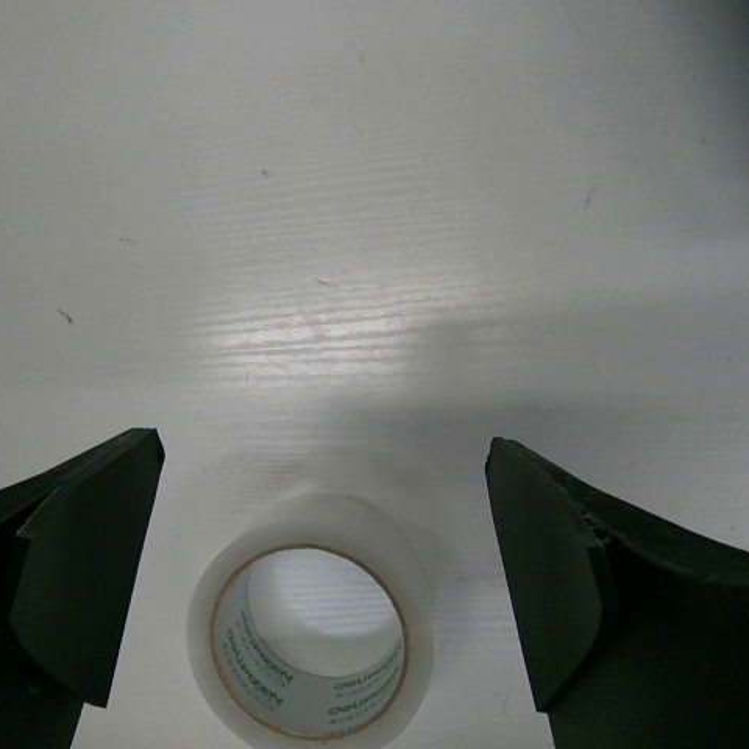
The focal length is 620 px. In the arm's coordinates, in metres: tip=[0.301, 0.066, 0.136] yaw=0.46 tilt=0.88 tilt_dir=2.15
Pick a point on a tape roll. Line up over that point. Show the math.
Tape roll: at (272, 702)
Going straight down, the gripper lands at: (371, 415)
Offset right in the image ≈ -0.038 m
Offset up in the image ≈ -0.120 m
Image right, in the arm's axes = (cos(yaw), sin(yaw)) = (cos(0.46), sin(0.46)) = (0.896, 0.444)
Image up, in the arm's axes = (-sin(yaw), cos(yaw)) = (-0.444, 0.896)
Move = offset right · image right + offset up · image up = -0.038 · (0.896, 0.444) + (-0.120) · (-0.444, 0.896) = (0.019, -0.124) m
Goal = tip + move = (0.301, 0.066) + (0.019, -0.124) = (0.320, -0.058) m
Distance to move = √(0.019² + (-0.124)²) = 0.125 m
Lined up already (within 0.02 m)? 0.125 ≥ 0.02, so no
